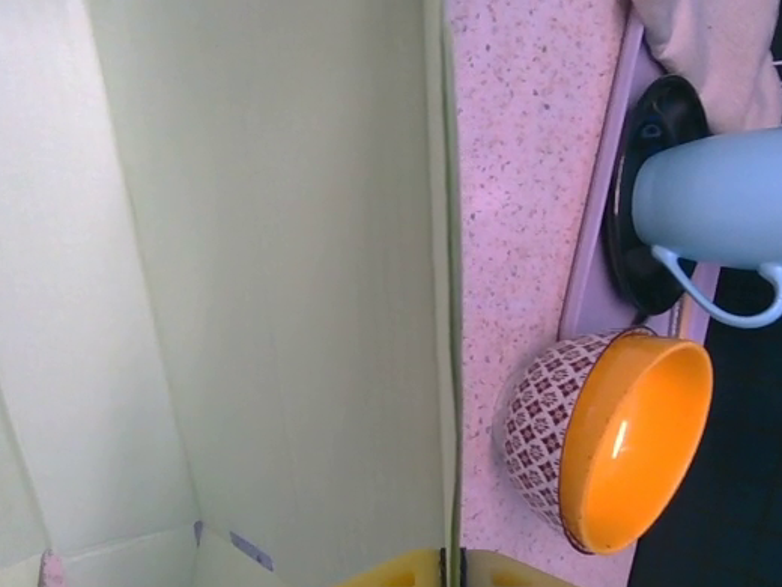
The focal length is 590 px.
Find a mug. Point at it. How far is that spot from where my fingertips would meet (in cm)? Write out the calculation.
Where the fingertips would meet: pixel (456, 581), depth ≈ 9.3 cm
Mug: pixel (751, 199), depth ≈ 31.7 cm
Forward = object depth - fingertip depth = 31.7 - 9.3 = 22.4 cm
Right of the fingertips ≈ 16.3 cm
Down from the fingertips ≈ -12.3 cm
Total distance = √(forward² + right² + down²) = √(22.4² + 16.3² + (-12.3)²) = 30.3 cm
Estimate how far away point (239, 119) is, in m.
0.139
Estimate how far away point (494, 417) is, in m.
0.311
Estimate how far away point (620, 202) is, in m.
0.346
